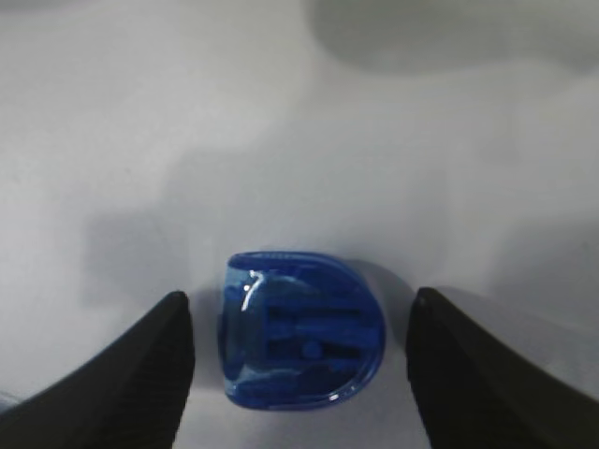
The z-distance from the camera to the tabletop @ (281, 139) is 12.7 centimeters.
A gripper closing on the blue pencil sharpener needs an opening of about 4.1 centimeters.
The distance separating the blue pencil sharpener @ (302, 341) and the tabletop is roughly 5.4 centimeters.
